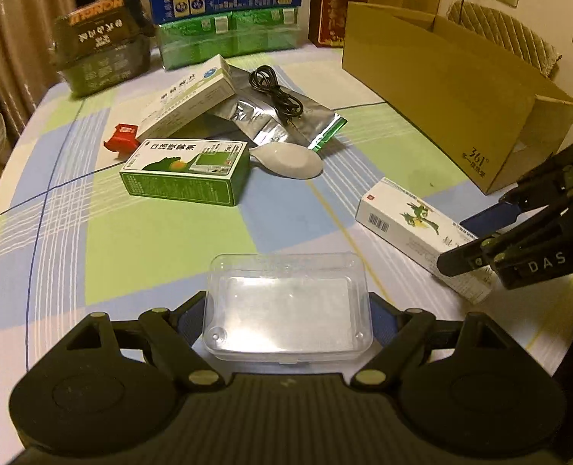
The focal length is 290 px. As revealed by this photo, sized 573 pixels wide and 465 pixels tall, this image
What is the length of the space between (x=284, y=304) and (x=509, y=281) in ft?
0.384

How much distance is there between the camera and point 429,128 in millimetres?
311

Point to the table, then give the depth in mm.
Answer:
(140, 232), 225 mm

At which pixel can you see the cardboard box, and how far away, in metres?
(446, 95), 0.260 metres

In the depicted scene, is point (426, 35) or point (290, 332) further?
point (426, 35)

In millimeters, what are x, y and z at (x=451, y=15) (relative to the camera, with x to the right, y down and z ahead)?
(556, -726, 619)

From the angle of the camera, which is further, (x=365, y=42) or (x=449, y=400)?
(x=365, y=42)

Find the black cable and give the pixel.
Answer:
(278, 91)

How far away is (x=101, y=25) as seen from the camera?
30.4cm

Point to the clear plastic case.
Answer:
(287,309)

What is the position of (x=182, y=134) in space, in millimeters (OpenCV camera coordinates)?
(-120, -112, 299)

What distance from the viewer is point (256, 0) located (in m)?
0.388

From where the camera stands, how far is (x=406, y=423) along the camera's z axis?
4.4 centimetres

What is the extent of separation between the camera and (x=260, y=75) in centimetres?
28.0

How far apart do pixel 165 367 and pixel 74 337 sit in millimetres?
36

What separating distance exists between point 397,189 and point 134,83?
1.557ft

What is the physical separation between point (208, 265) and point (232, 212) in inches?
2.15

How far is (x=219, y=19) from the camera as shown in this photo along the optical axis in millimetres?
390

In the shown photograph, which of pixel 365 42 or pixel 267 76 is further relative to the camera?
pixel 365 42

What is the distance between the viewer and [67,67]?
320 mm

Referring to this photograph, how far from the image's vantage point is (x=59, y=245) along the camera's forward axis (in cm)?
21.2
